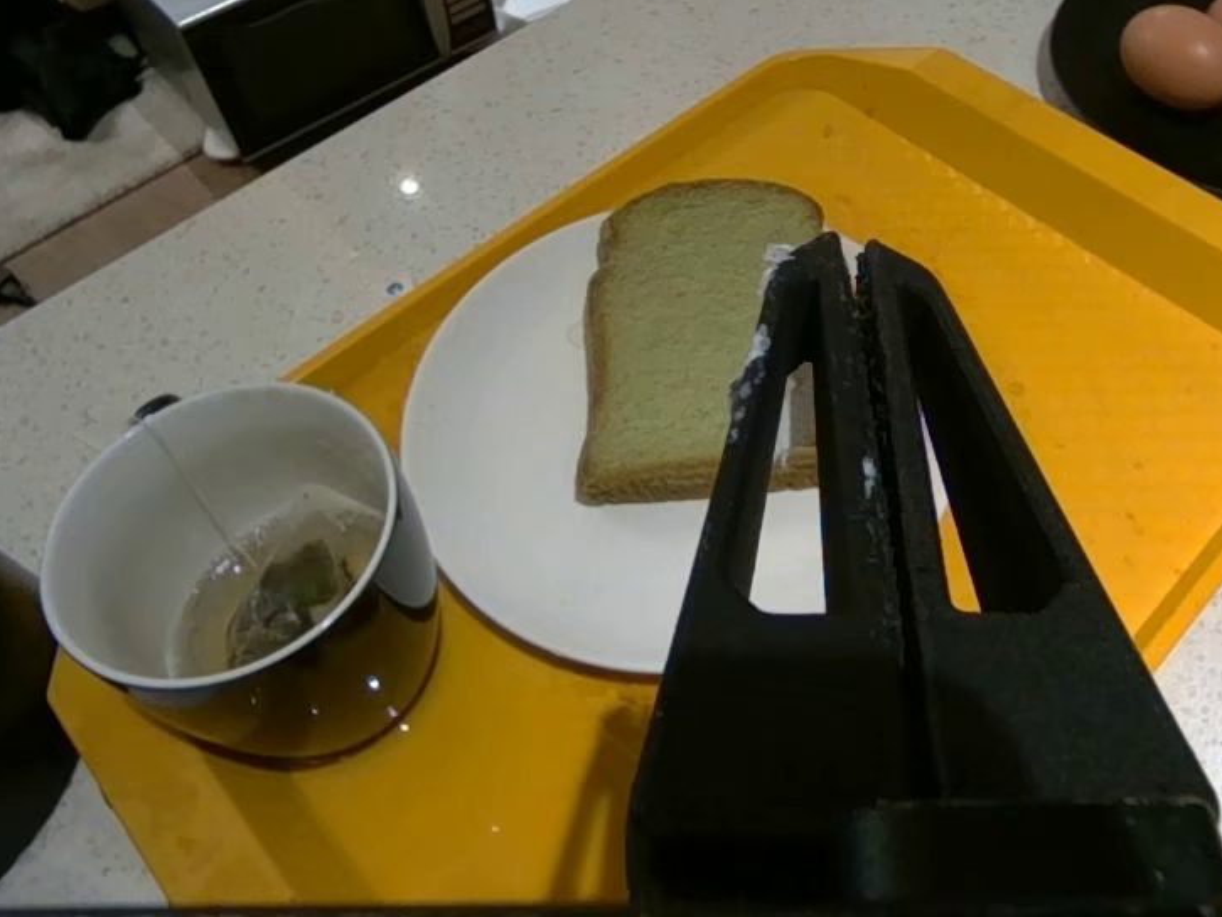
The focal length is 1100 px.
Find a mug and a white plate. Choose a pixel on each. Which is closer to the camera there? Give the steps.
Mug: at (235, 447), depth ~ 33.5 cm
White plate: at (572, 568), depth ~ 38.0 cm
Depths: 33.5 < 38.0
Answer: mug
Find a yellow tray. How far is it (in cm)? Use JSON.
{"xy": [1141, 321], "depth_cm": 45.9}
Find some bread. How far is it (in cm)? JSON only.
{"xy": [685, 240], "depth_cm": 44.4}
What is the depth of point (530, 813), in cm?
33.5
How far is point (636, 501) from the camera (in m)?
0.394
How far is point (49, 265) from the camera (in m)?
1.714
